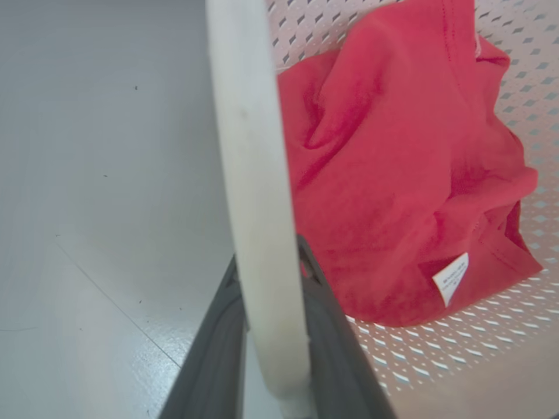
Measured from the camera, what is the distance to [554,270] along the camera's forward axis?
0.20 meters

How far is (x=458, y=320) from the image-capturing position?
0.571 ft

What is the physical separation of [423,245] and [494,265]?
3.03 inches

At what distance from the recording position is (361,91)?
0.499 ft

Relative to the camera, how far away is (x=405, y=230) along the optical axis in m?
0.15

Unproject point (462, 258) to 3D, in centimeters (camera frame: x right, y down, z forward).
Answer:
(10.5, 2.8, 16.1)

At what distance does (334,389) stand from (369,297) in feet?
0.41

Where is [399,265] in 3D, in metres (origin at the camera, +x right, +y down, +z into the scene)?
(0.070, 0.033, 0.165)

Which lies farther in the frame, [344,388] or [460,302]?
[460,302]

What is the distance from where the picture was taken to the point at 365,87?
0.15m

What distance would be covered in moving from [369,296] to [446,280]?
46 mm

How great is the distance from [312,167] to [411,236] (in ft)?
0.22

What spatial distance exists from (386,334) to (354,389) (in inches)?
5.31

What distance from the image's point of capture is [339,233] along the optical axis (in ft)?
0.53

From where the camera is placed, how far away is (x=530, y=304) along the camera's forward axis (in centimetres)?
17.8

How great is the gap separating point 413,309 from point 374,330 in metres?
0.03

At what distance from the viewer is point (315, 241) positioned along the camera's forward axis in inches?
6.40

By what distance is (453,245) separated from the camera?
6.30 inches

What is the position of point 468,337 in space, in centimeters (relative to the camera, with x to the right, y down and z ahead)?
(10.8, 7.4, 16.1)
